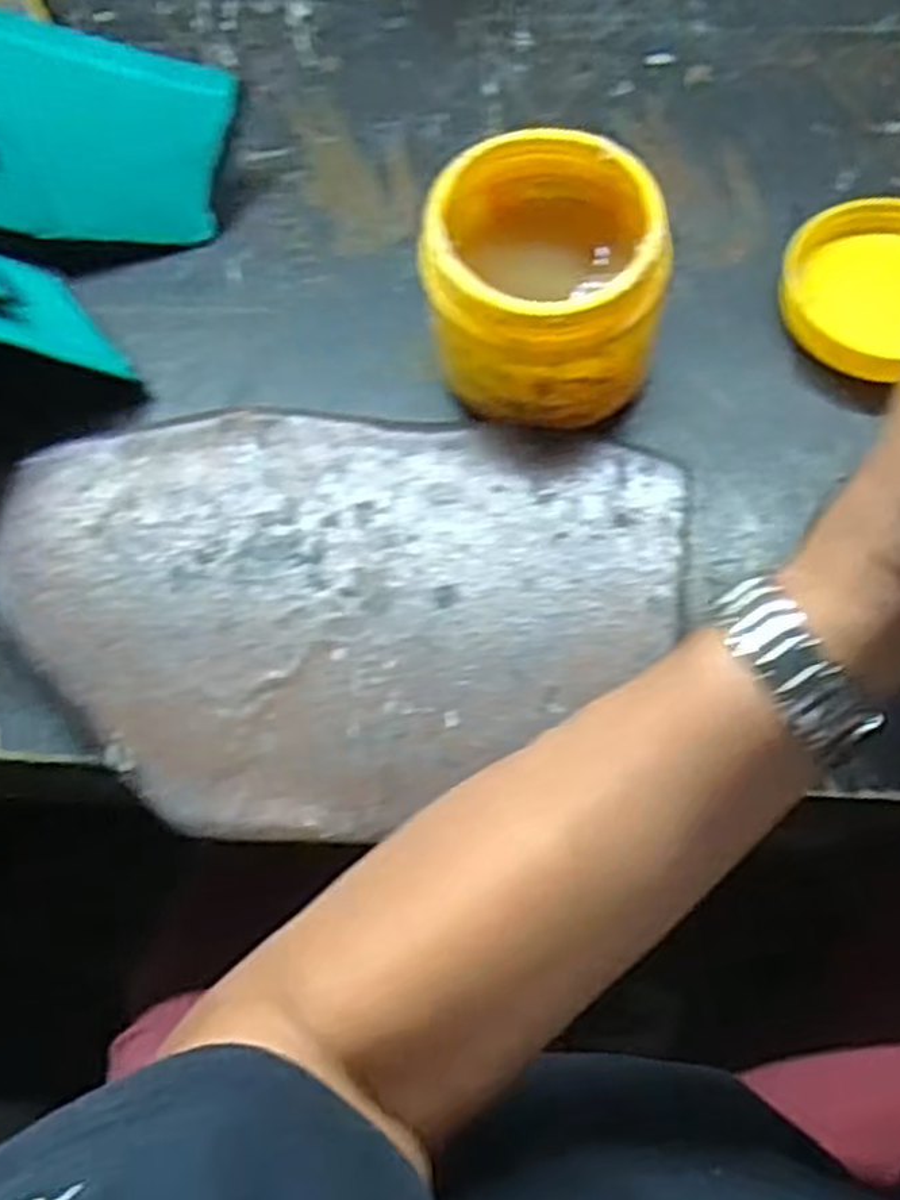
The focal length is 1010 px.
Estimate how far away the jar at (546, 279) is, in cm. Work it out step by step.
Opposite edges: (550, 128), (550, 430)
Physical size ≈ 12.3 cm
Apparent size = 430 - 128 = 302 px
Distance from the camera = focal length × physical size / apparent size = 1010 × 12.3 / 302 = 41.1 cm
